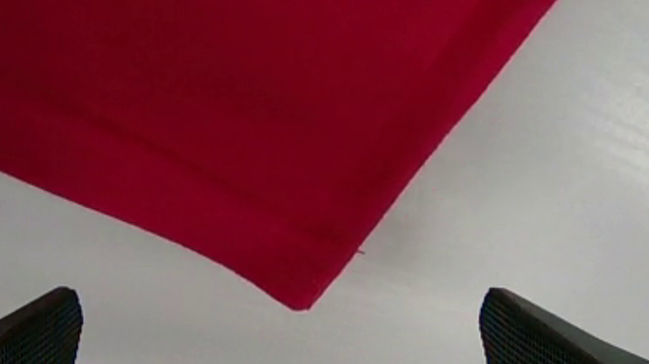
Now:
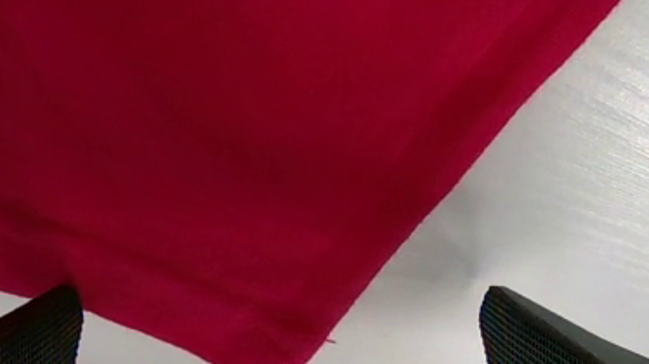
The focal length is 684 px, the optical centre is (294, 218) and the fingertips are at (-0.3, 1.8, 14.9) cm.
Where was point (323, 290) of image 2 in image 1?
[354, 200]
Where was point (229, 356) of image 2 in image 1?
[259, 268]
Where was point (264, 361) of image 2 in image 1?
[294, 274]
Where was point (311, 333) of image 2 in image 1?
[342, 245]
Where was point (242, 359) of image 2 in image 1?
[271, 272]
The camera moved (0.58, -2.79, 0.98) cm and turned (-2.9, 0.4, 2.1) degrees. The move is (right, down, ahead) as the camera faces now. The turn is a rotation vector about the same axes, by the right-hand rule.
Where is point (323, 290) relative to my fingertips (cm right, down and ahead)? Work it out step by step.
Match in image 1: (354, 200)
Lens distortion: small
Corrected for the turn = (354, 200) rotated by (2.9, -0.4, -2.1) degrees = (348, 163)
Disparity in y = 163 - 290 = -127 px
Pixels from centre = 163 - 218 = -55 px
Depth = (focal length · move down - pixels from centre · move ahead) / disparity = (684 · (-2.79) - (-55) · 0.98) / (-127) = (-1908.36 - (-53.9)) / (-127) = -1854.46 / (-127) = 14.6 cm
Right of the camera = (x - centre x) · depth / focal length = (323 - 294) · 14.6 / 684 = 0.6 cm
Down from the camera = (y - centre y) · depth / focal length = (290 - 218) · 14.6 / 684 = 1.5 cm
Offset = (right, down, depth) - fingertips = (0.6, 1.5, 14.6) - (-0.3, 1.8, 14.9) = (0.9, -0.3, -0.3) cm
Between the fingers? yes
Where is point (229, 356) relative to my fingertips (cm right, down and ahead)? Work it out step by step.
Match in image 1: (259, 268)
Lens distortion: small
Corrected for the turn = (259, 268) rotated by (2.9, -0.4, -2.1) degrees = (256, 235)
Disparity in y = 235 - 356 = -121 px
Pixels from centre = 235 - 218 = 17 px
Depth = (focal length · move down - pixels from centre · move ahead) / disparity = (684 · (-2.79) - 17 · 0.98) / (-121) = (-1908.36 - 16.66) / (-121) = -1925.02 / (-121) = 15.9 cm
Right of the camera = (x - centre x) · depth / focal length = (229 - 294) · 15.9 / 684 = -1.5 cm
Down from the camera = (y - centre y) · depth / focal length = (356 - 218) · 15.9 / 684 = 3.2 cm
Offset = (right, down, depth) - fingertips = (-1.5, 3.2, 15.9) - (-0.3, 1.8, 14.9) = (-1.2, 1.4, 1.0) cm
Between the fingers? maybe
